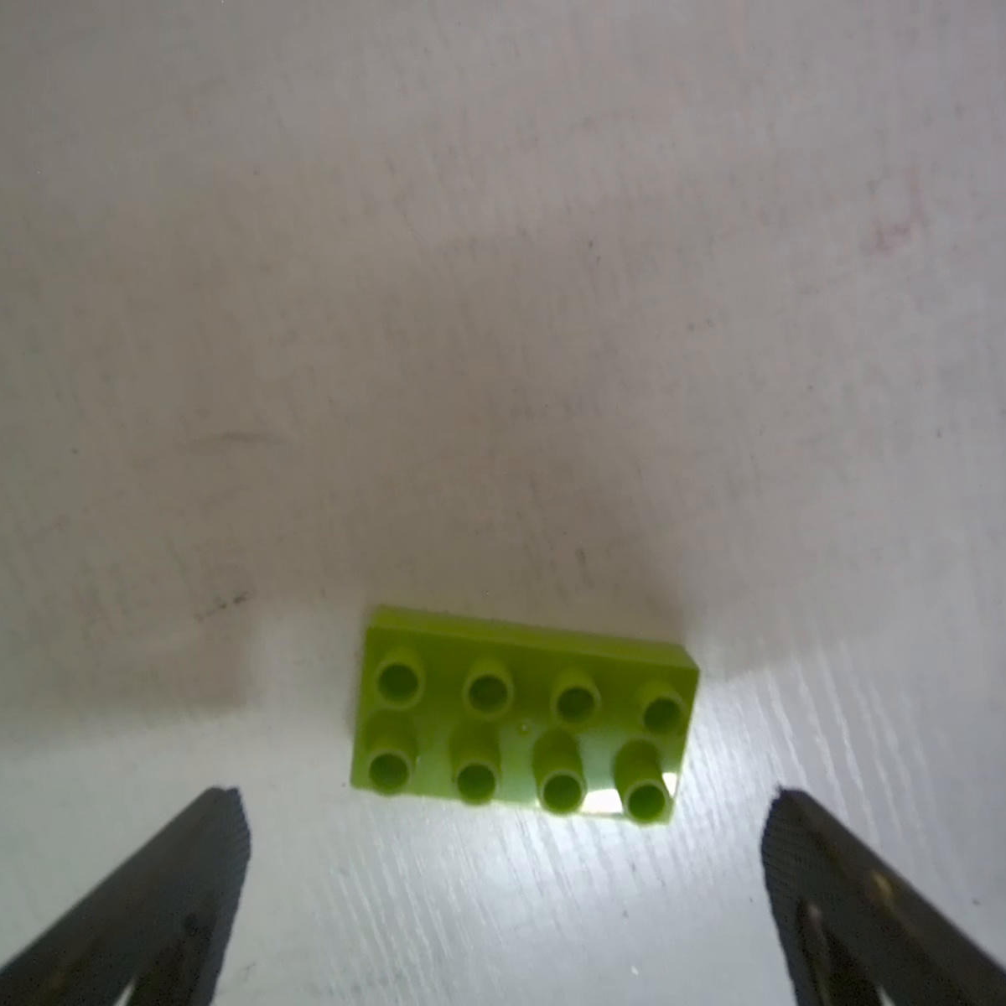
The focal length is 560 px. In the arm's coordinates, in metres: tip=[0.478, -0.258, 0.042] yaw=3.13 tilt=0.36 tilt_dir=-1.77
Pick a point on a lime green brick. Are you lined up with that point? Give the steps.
Lime green brick: pixel (500, 714)
Going straight down, the gripper lands at: (500, 783)
Error right in the image ≈ 0.000 m
Error up in the image ≈ 0.013 m
Image right, in the arm's axes = (cos(yaw), sin(yaw)) = (cos(3.13), sin(3.13)) = (-1.000, 0.012)
Image up, in the arm's axes = (-sin(yaw), cos(yaw)) = (-0.012, -1.000)
Move = error right × image right + error up × image up = 0.000 × (-1.000, 0.012) + 0.013 × (-0.012, -1.000) = (0.000, -0.013) m
Target = tip + move = (0.478, -0.258) + (0.000, -0.013) = (0.478, -0.271) m
Distance to move = √(0.000² + (-0.013)²) = 0.013 m
Lined up (within 0.02 m)? 0.013 < 0.02, so yes
